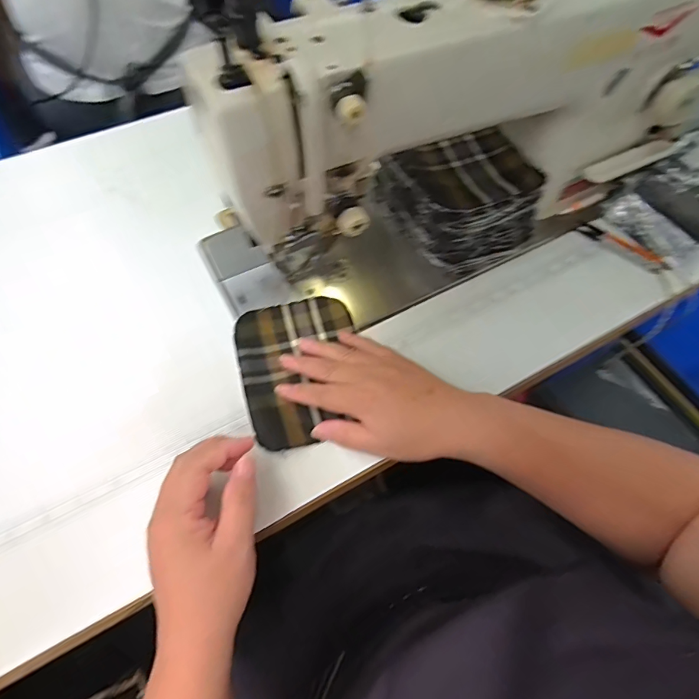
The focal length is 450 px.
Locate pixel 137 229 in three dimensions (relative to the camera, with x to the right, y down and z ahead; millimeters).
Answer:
(-231, -130, 484)

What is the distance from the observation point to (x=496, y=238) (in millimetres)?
444

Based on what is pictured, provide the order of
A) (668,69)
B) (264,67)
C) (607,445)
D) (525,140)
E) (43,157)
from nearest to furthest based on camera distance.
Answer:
(264,67), (607,445), (668,69), (525,140), (43,157)

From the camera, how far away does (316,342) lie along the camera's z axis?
0.417 meters

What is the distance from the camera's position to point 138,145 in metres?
0.528

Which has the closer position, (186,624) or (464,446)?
(186,624)

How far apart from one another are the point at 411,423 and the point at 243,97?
0.249 meters

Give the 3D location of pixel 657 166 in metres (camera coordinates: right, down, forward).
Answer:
(0.308, -0.183, 0.445)

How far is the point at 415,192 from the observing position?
1.384 ft

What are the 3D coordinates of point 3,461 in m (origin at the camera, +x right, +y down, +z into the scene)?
(-0.288, 0.094, 0.371)

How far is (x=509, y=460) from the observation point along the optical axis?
333mm

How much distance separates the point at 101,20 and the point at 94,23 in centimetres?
1.4

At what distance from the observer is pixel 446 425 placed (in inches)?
13.54

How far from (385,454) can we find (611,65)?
14.43 inches

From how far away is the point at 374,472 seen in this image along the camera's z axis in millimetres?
364

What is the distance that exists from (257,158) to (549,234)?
347 mm

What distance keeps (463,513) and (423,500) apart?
0.148ft

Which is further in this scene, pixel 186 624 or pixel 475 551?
pixel 475 551

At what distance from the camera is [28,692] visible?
66.2 centimetres

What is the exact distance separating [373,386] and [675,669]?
0.782 feet

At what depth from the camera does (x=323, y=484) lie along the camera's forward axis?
0.360 metres

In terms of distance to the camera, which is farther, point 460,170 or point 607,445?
point 460,170

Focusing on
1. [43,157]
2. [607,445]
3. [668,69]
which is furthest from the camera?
[43,157]
